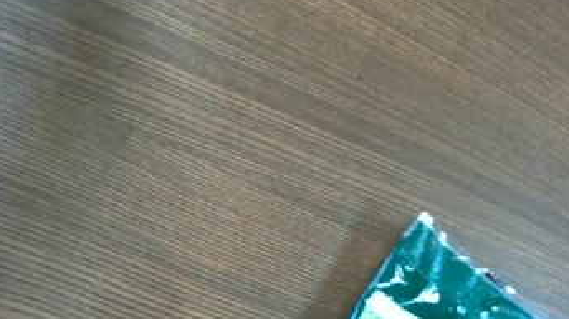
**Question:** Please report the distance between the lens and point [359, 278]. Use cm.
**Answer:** 27.5 cm

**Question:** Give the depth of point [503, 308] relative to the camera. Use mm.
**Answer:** 291 mm

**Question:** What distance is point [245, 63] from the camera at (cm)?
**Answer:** 26.2 cm

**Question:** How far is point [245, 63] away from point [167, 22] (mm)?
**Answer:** 40 mm

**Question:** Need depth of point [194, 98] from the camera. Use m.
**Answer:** 0.253 m

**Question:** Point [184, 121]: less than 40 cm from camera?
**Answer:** yes

